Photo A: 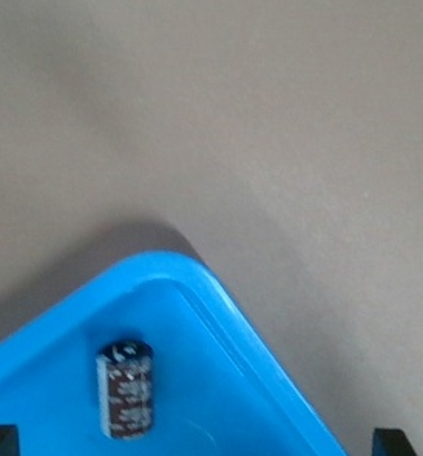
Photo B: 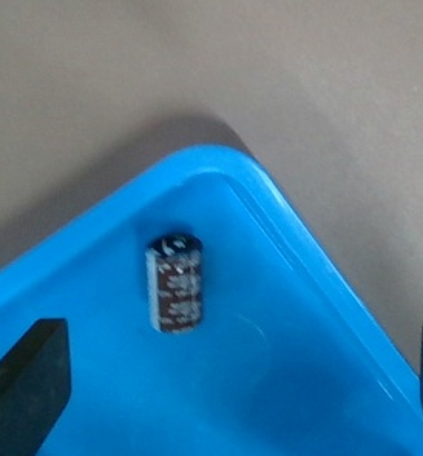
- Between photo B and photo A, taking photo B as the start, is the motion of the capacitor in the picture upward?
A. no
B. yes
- A
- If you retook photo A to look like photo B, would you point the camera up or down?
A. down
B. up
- A
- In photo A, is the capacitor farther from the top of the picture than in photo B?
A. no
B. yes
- B
